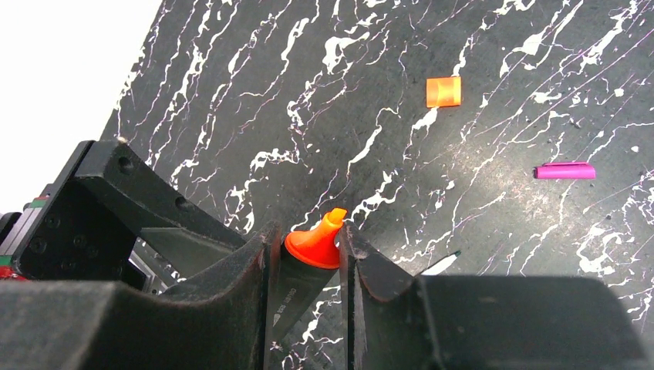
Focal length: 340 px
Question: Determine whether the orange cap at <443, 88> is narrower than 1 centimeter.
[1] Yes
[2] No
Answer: [2]

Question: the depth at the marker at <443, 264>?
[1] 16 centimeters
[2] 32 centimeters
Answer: [2]

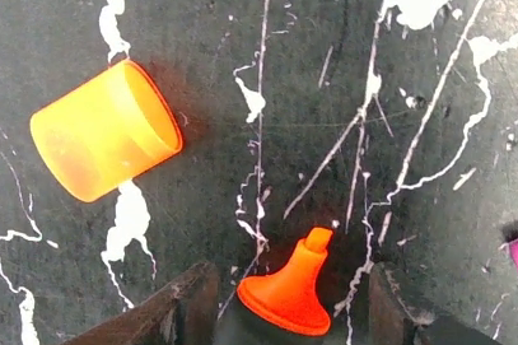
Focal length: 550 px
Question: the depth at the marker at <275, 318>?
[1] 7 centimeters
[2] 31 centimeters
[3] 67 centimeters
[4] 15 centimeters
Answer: [4]

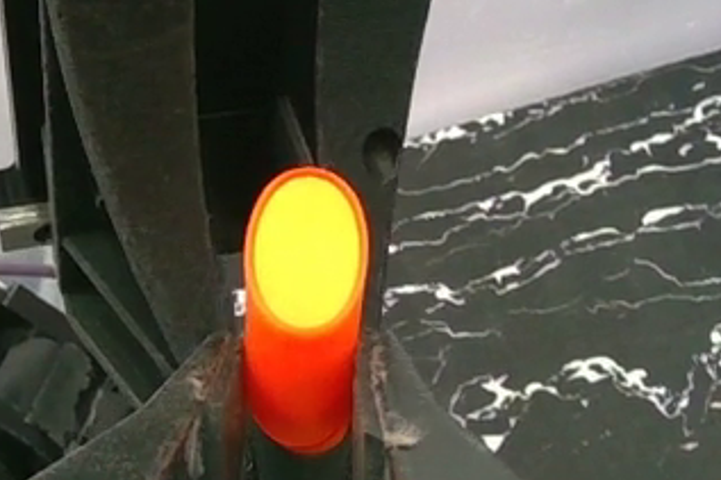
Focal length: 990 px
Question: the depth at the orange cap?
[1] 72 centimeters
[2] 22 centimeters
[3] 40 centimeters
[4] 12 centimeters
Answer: [4]

